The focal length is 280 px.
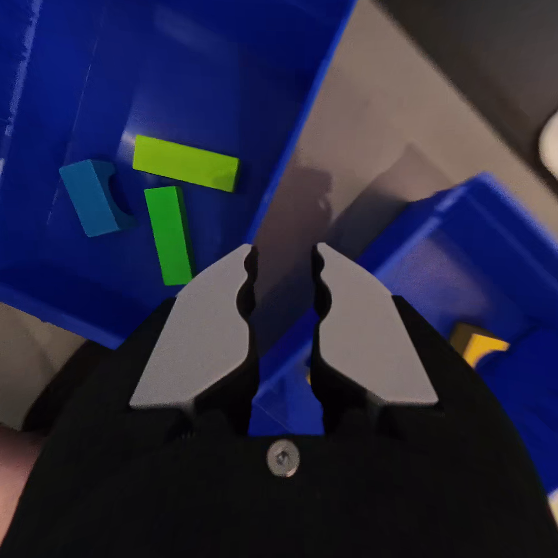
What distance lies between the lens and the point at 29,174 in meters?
0.237

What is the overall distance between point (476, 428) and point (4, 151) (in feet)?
1.048

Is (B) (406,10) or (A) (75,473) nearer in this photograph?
(A) (75,473)

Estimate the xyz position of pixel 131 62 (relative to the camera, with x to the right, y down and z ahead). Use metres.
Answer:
(-0.126, -0.188, 0.234)

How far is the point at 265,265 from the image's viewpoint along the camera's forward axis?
0.905 feet

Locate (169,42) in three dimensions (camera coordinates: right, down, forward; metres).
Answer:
(-0.093, -0.202, 0.228)

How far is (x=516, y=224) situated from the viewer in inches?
6.46

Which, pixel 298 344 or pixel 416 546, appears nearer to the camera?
pixel 416 546

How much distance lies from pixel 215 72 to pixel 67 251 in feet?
0.729

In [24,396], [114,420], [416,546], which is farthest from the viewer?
[24,396]

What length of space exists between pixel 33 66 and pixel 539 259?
14.96 inches

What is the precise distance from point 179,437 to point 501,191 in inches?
7.56

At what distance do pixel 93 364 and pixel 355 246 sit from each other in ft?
0.953

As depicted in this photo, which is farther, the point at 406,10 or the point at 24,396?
the point at 24,396

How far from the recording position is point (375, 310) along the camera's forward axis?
0.089m

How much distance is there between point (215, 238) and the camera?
10.67 inches

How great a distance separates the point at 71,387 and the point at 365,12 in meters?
0.447

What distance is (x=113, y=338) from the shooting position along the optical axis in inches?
9.86

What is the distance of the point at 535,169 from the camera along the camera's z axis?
23.6 cm

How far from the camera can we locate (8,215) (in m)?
0.239

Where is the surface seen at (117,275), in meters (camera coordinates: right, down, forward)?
(-0.162, -0.006, 0.287)

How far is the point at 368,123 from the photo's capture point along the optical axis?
23.5cm

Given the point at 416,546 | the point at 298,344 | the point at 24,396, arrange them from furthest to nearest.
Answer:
the point at 24,396 > the point at 298,344 > the point at 416,546
